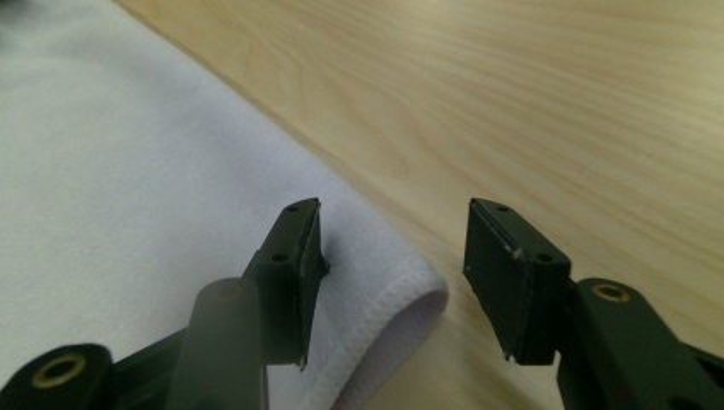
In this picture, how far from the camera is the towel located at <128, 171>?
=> 17.0 centimetres.
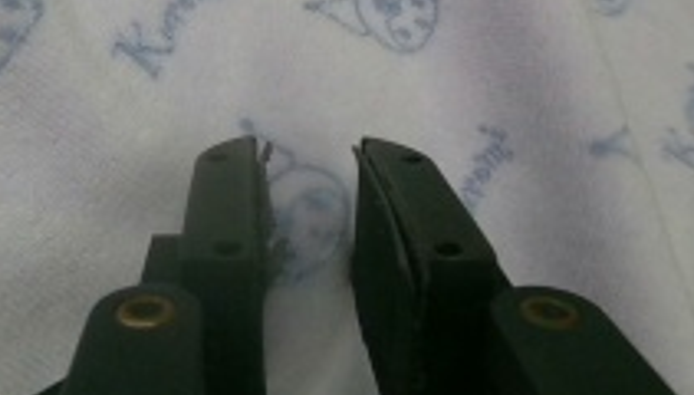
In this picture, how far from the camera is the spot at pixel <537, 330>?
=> 7.2 centimetres.
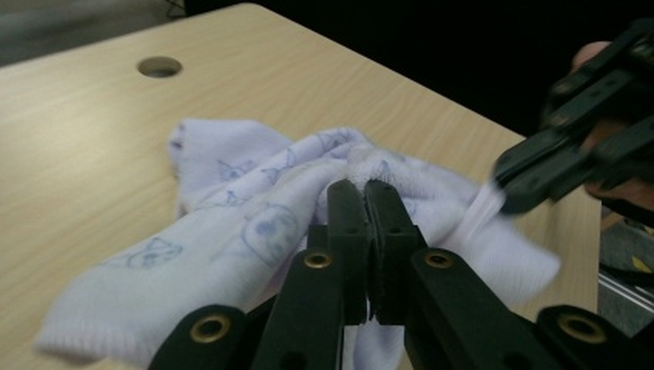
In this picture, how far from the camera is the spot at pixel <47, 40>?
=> 144.5 centimetres.
